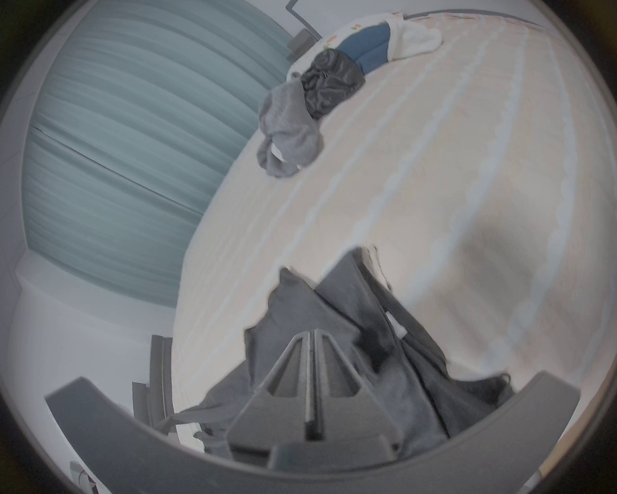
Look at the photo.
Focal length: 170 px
### Can you tell how far the surface at 444,172 is from the camera?
About 0.119 m.

### Measure how far the surface at 432,234 and the surface at 196,344 are from each other.
About 0.647 m apart.

### Find the depth of the surface at 196,344.
0.428 m, roughly.

### With the surface at 432,234 as zero, what's the depth of the surface at 223,103?
0.837 m, approximately.

